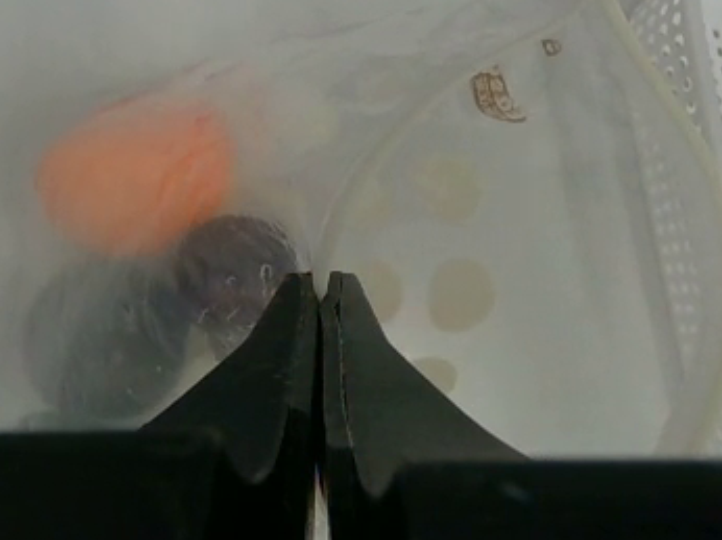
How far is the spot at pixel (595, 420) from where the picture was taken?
0.456 metres

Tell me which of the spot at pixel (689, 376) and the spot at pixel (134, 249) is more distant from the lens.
The spot at pixel (689, 376)

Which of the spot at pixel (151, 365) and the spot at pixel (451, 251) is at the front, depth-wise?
The spot at pixel (151, 365)

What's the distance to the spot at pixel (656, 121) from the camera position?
0.454 metres

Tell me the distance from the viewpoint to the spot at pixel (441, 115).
0.437 metres

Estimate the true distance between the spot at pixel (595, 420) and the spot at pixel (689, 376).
0.060 metres

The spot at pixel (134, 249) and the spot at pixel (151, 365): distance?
0.054 metres

